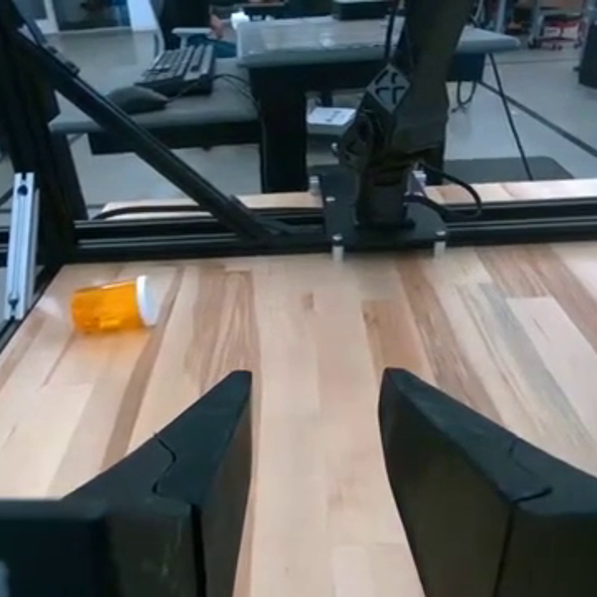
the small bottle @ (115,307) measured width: 43mm
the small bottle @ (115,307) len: 75mm
